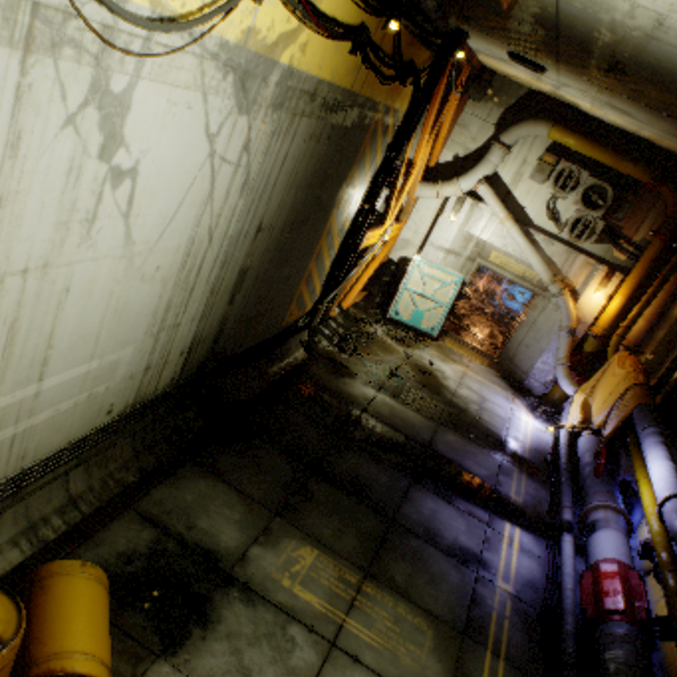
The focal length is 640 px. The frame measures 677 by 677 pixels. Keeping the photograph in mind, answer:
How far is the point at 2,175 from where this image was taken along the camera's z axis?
4217 mm

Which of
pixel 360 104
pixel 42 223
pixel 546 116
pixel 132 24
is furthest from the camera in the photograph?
pixel 546 116

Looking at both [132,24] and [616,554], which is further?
[616,554]

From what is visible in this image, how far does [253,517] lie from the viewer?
8628 mm

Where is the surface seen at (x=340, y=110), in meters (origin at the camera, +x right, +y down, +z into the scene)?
(0.00, -3.27, 9.42)

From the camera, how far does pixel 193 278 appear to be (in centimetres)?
774

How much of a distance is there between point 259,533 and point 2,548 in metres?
3.22

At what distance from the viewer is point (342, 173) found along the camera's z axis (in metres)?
11.1

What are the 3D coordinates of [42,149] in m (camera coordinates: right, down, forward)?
(-2.08, -1.31, 4.44)

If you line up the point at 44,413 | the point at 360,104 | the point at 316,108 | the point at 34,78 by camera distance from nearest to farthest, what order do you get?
the point at 34,78
the point at 44,413
the point at 316,108
the point at 360,104

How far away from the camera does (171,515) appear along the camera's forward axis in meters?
7.96

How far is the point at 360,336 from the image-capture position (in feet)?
55.3

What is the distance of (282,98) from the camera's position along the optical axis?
7509 millimetres

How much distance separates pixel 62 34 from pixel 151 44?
3.13 feet

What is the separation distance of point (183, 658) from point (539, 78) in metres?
13.9

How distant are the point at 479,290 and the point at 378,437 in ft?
53.8

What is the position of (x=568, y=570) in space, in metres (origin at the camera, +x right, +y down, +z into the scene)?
(3.77, 3.84, 10.44)

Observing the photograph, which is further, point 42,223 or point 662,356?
point 662,356

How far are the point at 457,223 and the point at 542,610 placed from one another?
38.0 ft

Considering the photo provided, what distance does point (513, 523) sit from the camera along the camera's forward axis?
11666mm

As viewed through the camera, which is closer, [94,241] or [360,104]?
[94,241]

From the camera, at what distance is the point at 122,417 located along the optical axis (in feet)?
25.4

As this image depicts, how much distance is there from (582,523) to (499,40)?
9226 millimetres
